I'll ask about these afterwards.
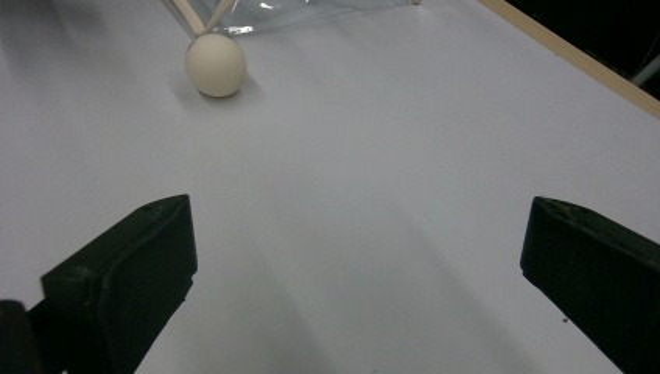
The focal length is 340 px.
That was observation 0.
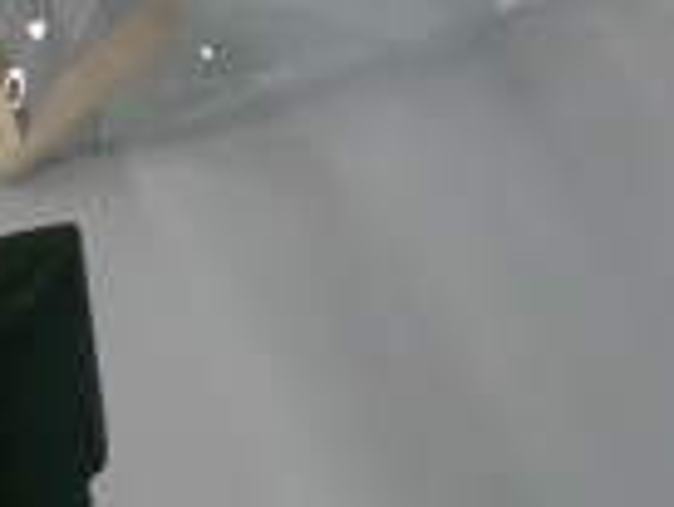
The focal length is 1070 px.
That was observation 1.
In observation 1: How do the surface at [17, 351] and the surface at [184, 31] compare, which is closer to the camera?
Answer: The surface at [17, 351].
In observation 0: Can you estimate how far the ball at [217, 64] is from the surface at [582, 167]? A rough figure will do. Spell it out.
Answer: Twenty-eight centimetres.
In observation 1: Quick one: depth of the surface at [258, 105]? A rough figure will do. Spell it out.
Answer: Twenty-eight centimetres.
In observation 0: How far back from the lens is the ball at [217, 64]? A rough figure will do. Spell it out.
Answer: Twenty-one centimetres.
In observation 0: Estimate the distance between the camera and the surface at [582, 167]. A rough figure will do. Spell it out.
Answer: Twenty-six centimetres.
